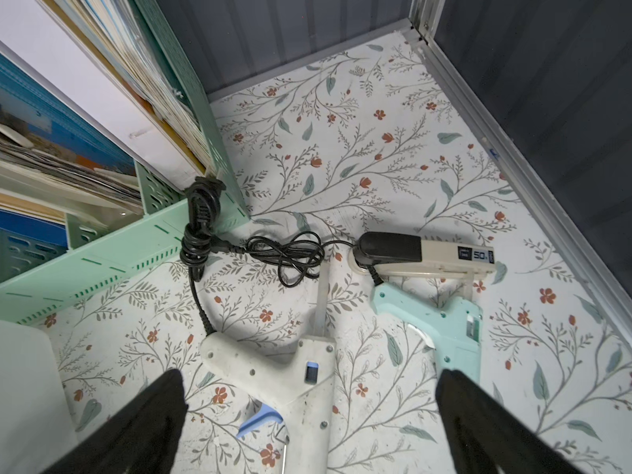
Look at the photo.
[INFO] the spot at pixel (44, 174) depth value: 23.5 cm.
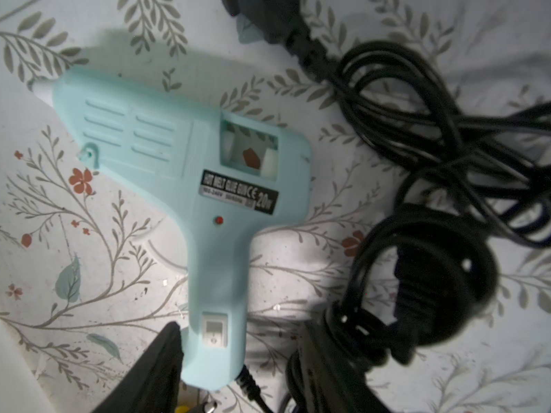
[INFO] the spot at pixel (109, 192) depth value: 10.5 cm.
